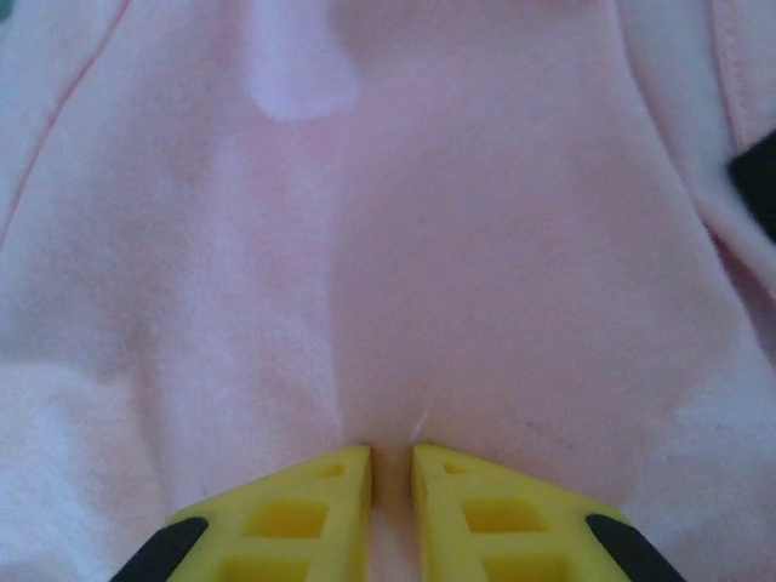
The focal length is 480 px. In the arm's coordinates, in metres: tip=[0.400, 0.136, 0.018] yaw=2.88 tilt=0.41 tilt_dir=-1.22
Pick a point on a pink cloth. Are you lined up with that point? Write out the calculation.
Pink cloth: pixel (308, 227)
Spot straight below the gripper: (397, 460)
Gap right in the image: about -0.020 m
Gap up in the image: about 0.046 m
Image right, in the arm's axes = (cos(yaw), sin(yaw)) = (cos(2.88), sin(2.88)) = (-0.966, 0.259)
Image up, in the arm's axes = (-sin(yaw), cos(yaw)) = (-0.259, -0.966)
Move = gap right * image right + gap up * image up = -0.020 * (-0.966, 0.259) + 0.046 * (-0.259, -0.966) = (0.007, -0.050) m
Target = tip + move = (0.400, 0.136) + (0.007, -0.050) = (0.407, 0.086) m
Distance to move = sqrt(0.007^2 + (-0.050)^2) = 0.050 m
Lined up (within 0.02 m)? 0.050 >= 0.02, so no
